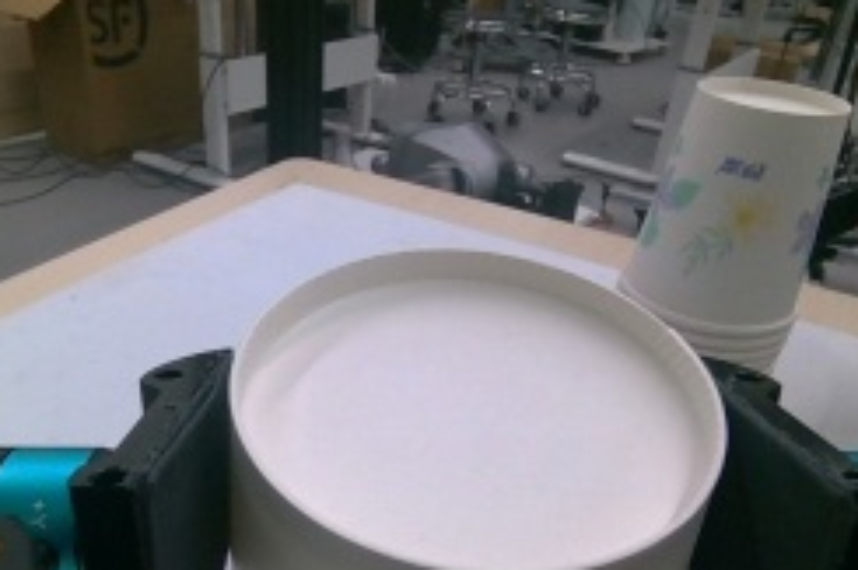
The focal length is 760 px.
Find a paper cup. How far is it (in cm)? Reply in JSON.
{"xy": [712, 271], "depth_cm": 28.2}
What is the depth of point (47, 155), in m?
2.447
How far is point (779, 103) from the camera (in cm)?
27.1
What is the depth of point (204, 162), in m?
2.399
